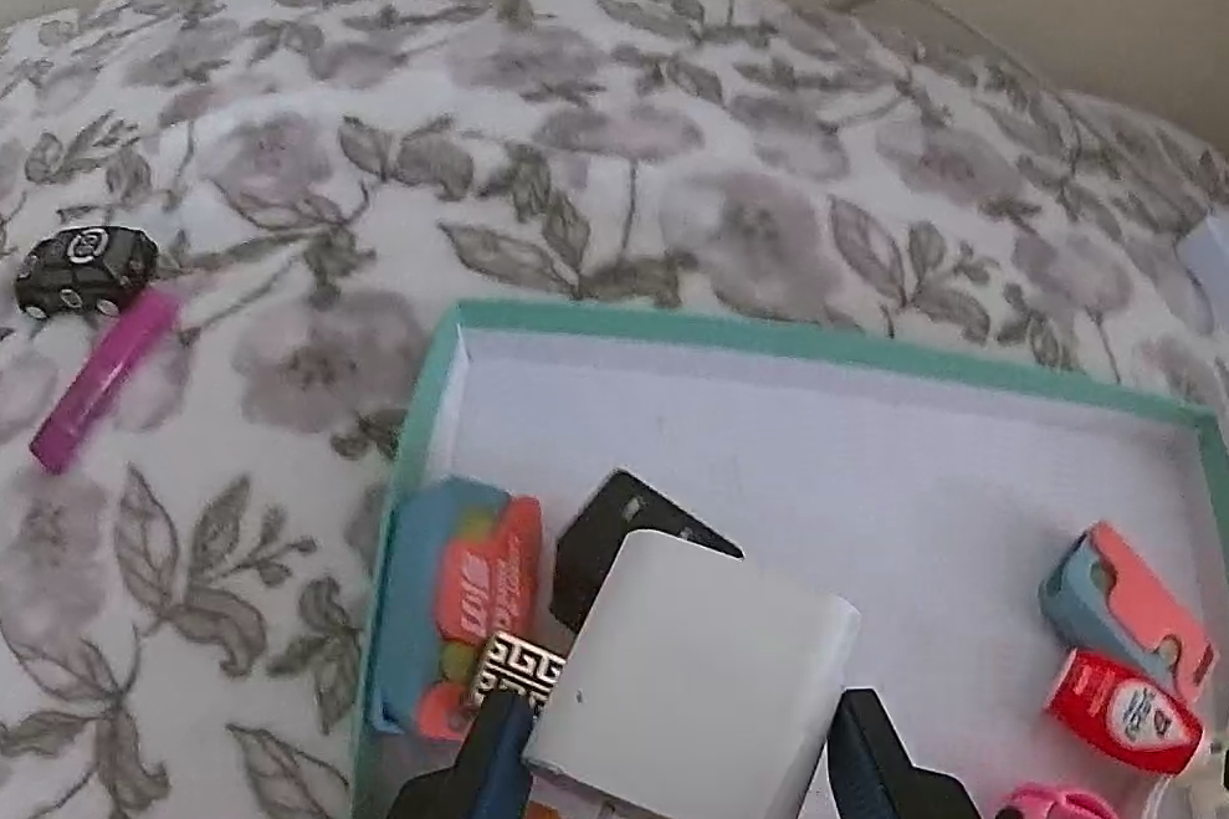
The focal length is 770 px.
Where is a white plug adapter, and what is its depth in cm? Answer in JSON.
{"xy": [703, 692], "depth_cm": 10.8}
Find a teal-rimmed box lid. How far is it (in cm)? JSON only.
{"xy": [803, 338], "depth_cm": 23.5}
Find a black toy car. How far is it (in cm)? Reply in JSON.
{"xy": [88, 266], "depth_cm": 21.9}
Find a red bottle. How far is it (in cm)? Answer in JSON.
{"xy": [1126, 711], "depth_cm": 19.7}
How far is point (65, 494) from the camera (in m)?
0.21
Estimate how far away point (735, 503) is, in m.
0.24
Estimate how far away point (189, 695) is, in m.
0.19
